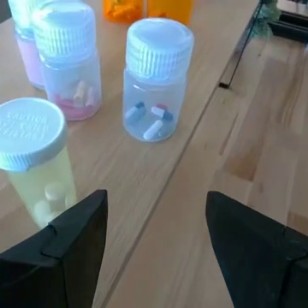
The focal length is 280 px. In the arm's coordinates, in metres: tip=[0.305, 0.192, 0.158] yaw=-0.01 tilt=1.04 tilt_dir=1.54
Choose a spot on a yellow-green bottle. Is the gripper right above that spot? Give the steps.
Yellow-green bottle: pixel (30, 160)
Going straight down, the gripper lands at: (142, 303)
Offset right in the picture: about -0.045 m
Offset up in the picture: about -0.001 m
Picture right, in the arm's axes = (cos(yaw), sin(yaw)) = (cos(-0.01), sin(-0.01)) = (1.000, -0.010)
Picture up, in the arm's axes = (-sin(yaw), cos(yaw)) = (0.010, 1.000)
Move = offset right * picture right + offset up * picture up = -0.045 * (1.000, -0.010) + (-0.001) * (0.010, 1.000) = (-0.045, -0.001) m
Target = tip + move = (0.305, 0.192) + (-0.045, -0.001) = (0.260, 0.191) m
Distance to move = sqrt((-0.045)^2 + (-0.001)^2) = 0.045 m
Lined up (within 0.02 m)? 0.045 >= 0.02, so no
